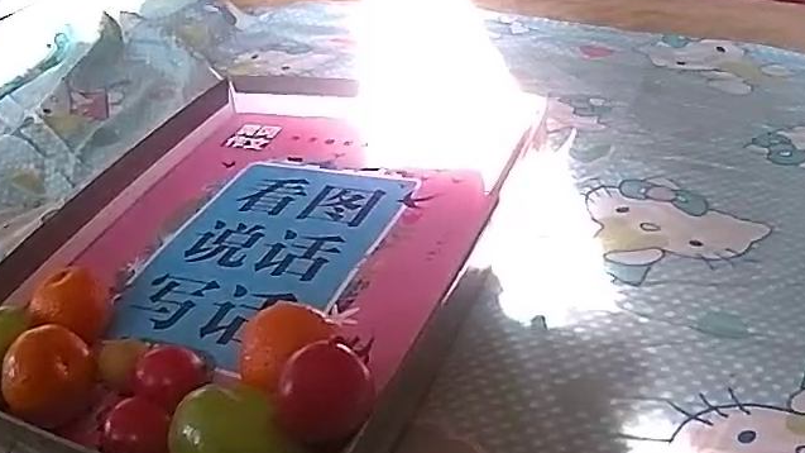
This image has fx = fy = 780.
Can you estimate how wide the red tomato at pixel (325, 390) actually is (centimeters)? Around 3cm across.
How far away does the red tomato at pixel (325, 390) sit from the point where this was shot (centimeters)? Roughly 24cm.
